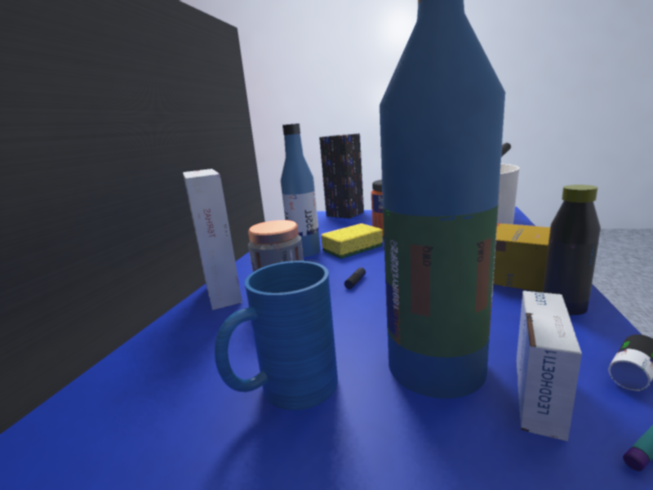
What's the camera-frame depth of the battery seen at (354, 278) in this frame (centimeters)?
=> Roughly 51.1 cm.
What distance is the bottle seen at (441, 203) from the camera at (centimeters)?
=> Roughly 24.5 cm.
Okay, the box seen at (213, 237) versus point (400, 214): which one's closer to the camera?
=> Point (400, 214).
